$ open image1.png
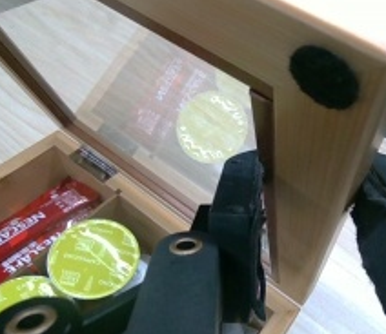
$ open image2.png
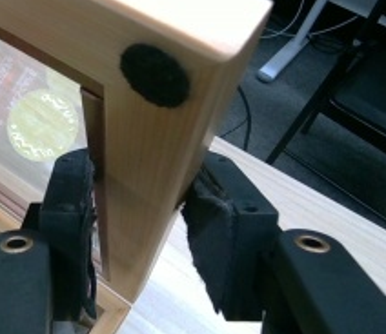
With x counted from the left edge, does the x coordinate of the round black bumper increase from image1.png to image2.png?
No.
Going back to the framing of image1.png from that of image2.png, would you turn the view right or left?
Left.
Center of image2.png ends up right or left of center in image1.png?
Right.
